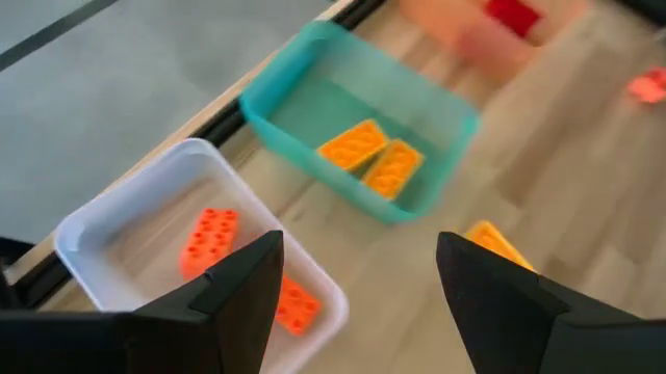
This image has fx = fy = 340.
Prompt: The spot at <435, 125> is how far from the camera, in centimeters?
Response: 35.5

Prompt: Which of the spot at <506, 332> or the spot at <39, 103> is the shorter distance from the camera?
Response: spot at <506, 332>

Prompt: Checking: how far is the spot at <556, 184> from my camera right now, in centimeters?
Response: 36.1

Prompt: Does the spot at <465, 169> sit beyond the 85 cm mark from the camera?
Response: No.

Prompt: Please determine how far apart the spot at <285, 172> and the spot at <519, 305> are. In centimeters, please.
Response: 28.5

Prompt: Is the spot at <519, 305> or the spot at <285, 172> the nearer one?
Response: spot at <519, 305>

Prompt: dist the spot at <435, 125> to the spot at <39, 103>, in centimeters?
Response: 150.9

Prompt: Estimate, in the real 3D scene, the distance from the spot at <556, 184> to the spot at <506, 332>. In centimeters, please.
Response: 35.5

